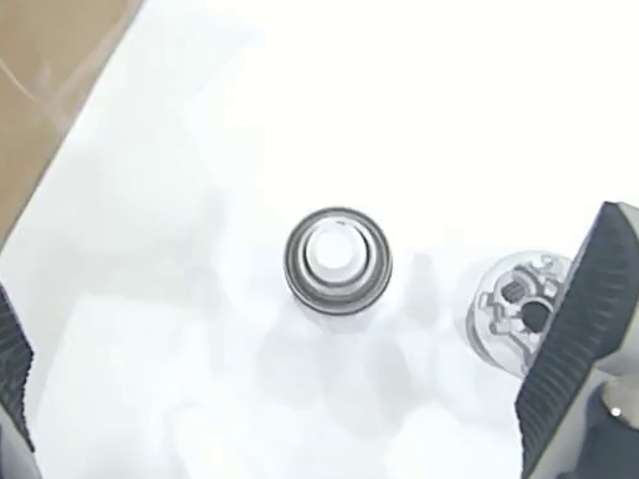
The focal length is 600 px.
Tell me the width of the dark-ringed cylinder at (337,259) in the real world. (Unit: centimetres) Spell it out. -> four centimetres
